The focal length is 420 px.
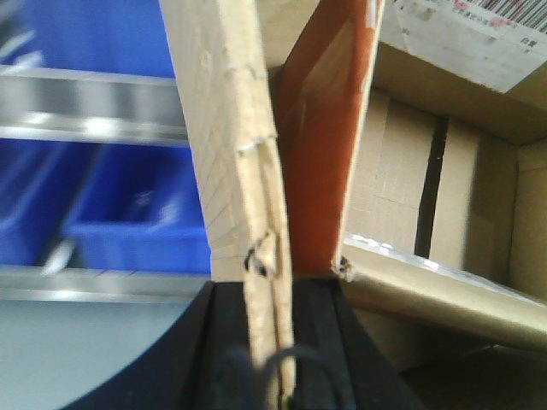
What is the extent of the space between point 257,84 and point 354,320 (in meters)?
0.055

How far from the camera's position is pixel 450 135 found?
1.161 feet

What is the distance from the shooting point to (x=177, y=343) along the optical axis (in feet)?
0.265

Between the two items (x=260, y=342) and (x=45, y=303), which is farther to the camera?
(x=45, y=303)

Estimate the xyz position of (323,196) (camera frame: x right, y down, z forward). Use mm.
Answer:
(16, 3, 116)

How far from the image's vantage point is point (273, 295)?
0.275 feet

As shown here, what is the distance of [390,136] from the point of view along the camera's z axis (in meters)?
0.332

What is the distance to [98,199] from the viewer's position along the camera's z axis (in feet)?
3.073

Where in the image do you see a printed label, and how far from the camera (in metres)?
(461, 35), 0.292 metres

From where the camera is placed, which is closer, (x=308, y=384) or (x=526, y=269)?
(x=308, y=384)

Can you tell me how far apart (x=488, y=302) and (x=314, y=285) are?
114 millimetres

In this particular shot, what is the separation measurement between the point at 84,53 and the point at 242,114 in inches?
21.30

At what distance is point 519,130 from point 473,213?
87 millimetres

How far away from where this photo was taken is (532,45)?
0.283 m

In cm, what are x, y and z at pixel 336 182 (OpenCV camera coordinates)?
(2.0, -0.1, 11.5)

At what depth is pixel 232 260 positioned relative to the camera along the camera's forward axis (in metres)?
0.122

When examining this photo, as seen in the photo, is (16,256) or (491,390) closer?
(491,390)

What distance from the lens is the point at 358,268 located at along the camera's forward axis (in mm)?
135
